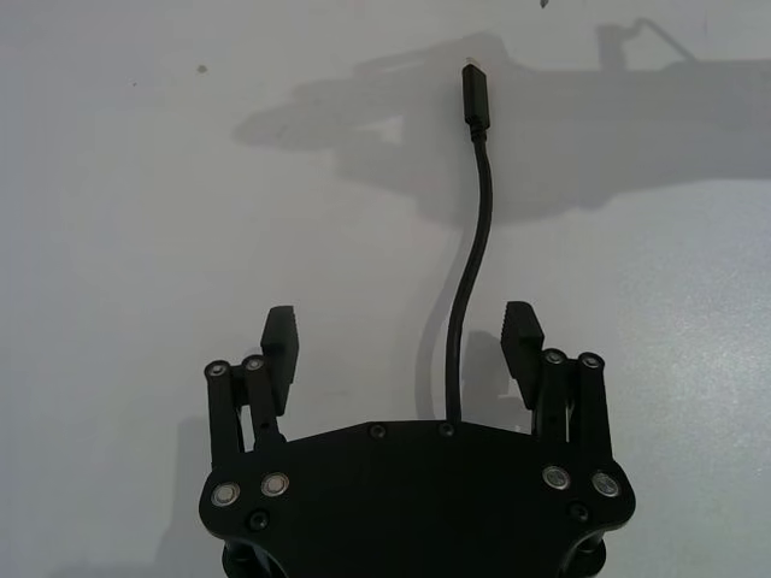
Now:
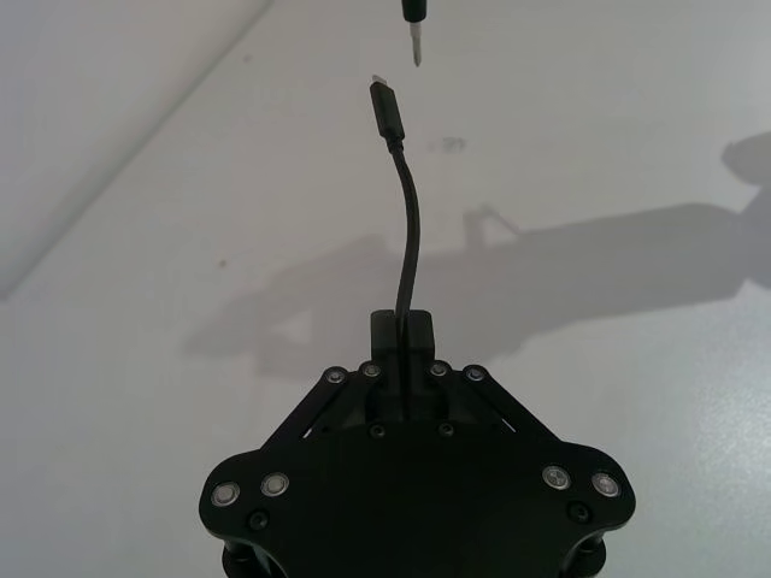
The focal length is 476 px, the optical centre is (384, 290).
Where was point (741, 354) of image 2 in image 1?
out of view
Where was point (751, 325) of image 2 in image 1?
out of view
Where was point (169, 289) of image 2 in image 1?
[139, 89]
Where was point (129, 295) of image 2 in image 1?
[83, 90]
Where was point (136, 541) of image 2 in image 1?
[87, 397]
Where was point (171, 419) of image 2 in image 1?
[137, 255]
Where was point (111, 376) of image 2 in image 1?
[56, 191]
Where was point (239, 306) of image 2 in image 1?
[234, 122]
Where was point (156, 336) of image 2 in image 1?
[119, 147]
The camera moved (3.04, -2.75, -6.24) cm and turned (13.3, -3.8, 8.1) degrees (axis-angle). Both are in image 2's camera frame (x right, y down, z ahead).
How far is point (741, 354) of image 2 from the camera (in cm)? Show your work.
Match in image 1: out of view, so can't triangulate
Depth by eye ≈ 22.5 cm
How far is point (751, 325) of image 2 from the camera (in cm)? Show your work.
Match in image 1: out of view, so can't triangulate
Depth by eye ≈ 23.2 cm
